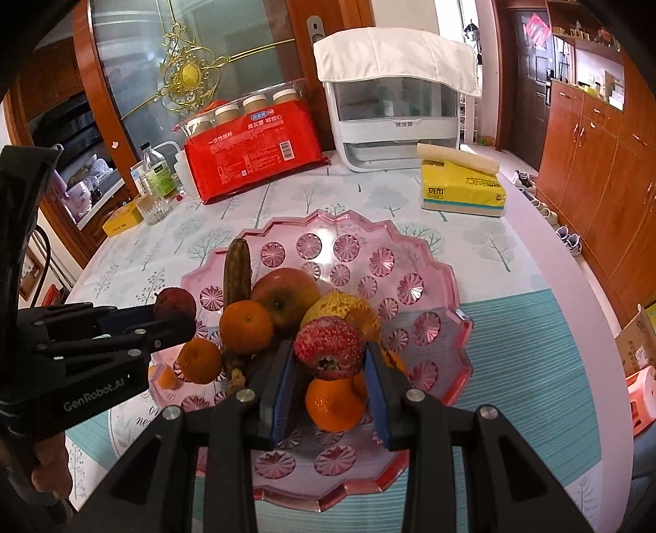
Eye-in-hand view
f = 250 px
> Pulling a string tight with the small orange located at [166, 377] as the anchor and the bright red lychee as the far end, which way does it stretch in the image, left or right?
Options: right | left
right
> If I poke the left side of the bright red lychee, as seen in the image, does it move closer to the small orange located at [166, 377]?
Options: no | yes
no
